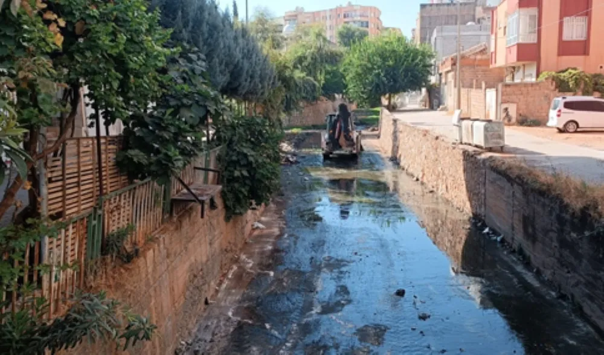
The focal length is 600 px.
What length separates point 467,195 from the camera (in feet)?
62.1

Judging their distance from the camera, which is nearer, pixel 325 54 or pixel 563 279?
pixel 563 279

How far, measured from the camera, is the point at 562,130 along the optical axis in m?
26.5

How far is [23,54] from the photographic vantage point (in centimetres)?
470

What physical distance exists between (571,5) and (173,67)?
28996mm

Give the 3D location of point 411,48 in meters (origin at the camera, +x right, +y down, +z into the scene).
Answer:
(9.83, -11.56, 53.59)

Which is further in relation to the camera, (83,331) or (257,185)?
(257,185)

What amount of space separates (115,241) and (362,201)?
1537 centimetres

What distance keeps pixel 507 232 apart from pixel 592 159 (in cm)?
500

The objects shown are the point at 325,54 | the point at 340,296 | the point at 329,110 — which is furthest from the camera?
the point at 329,110

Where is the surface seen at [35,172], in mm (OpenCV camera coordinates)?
(-2530, -49, 5672)

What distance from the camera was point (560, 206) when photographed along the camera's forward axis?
11.3 metres

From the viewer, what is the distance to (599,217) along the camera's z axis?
974 centimetres

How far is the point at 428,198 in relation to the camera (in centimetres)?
2242

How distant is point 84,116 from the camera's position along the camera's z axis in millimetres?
10633

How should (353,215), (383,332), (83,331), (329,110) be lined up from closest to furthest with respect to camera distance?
(83,331) < (383,332) < (353,215) < (329,110)

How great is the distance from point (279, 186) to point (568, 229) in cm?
696

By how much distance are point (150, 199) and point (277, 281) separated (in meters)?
4.64

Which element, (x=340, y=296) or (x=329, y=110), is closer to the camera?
(x=340, y=296)

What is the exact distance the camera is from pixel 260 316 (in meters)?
10.4

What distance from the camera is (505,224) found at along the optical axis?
1507 cm

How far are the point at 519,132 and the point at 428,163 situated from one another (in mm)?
5186

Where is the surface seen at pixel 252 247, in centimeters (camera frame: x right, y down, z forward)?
(-124, 175, 1486)
